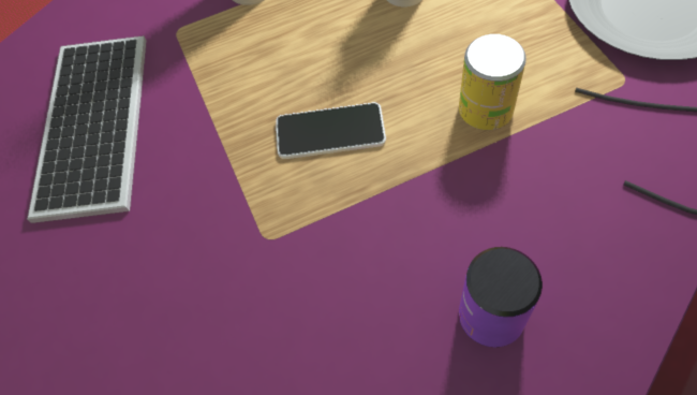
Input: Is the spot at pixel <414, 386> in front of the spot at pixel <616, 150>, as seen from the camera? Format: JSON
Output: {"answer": true}
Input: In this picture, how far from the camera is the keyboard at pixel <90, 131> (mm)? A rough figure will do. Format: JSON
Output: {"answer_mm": 869}
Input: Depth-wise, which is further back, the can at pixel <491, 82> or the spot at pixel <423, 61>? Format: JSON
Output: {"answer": "spot at pixel <423, 61>"}
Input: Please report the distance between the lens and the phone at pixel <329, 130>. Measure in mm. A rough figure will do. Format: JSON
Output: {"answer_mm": 848}
